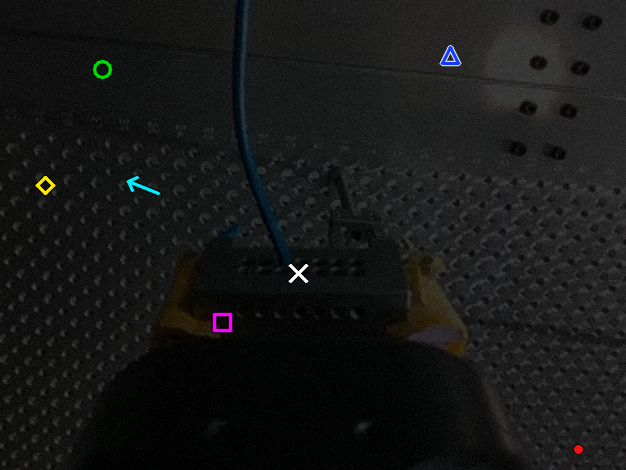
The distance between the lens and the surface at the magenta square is 11.8 cm.
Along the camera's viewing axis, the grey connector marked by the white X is 12.1 cm out.
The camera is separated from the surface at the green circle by 40.6 cm.
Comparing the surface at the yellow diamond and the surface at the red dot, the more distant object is the surface at the red dot.
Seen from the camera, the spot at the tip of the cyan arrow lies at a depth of 43.6 cm.
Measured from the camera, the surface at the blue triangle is 41.2 cm away.
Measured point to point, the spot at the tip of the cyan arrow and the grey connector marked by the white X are 34.6 cm apart.
